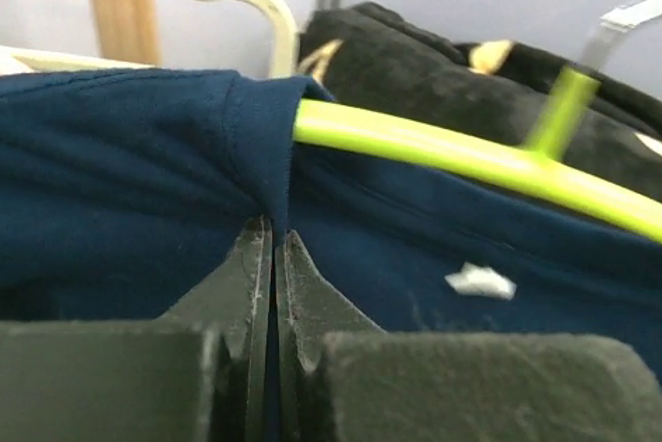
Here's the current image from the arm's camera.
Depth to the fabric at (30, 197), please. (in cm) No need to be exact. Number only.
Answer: 15
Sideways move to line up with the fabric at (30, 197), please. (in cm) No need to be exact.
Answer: left: 7
